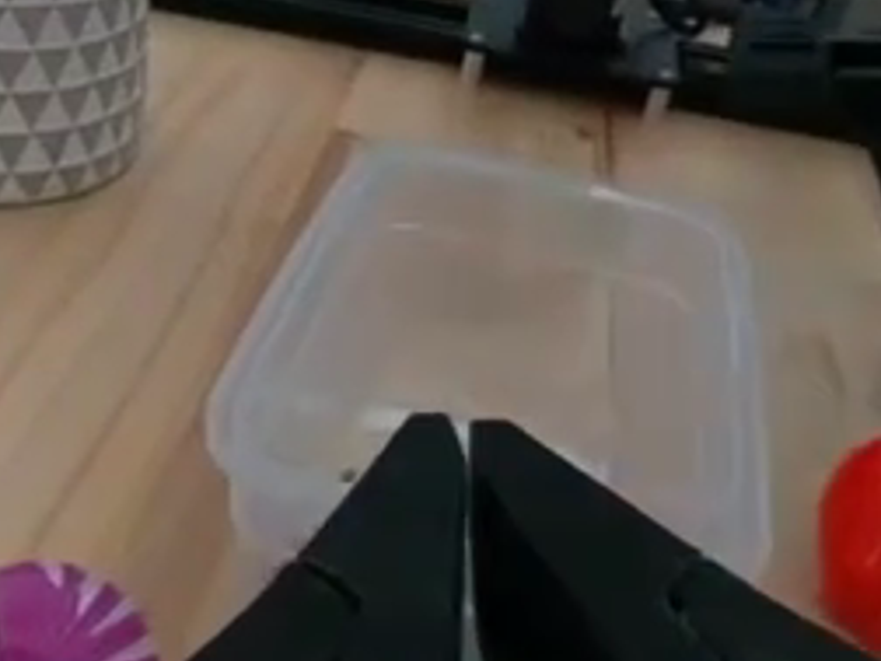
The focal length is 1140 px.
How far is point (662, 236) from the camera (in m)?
0.36
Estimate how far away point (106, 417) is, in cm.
37.6
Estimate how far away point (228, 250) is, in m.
0.47
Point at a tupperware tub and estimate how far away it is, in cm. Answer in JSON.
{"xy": [508, 292], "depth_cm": 39.8}
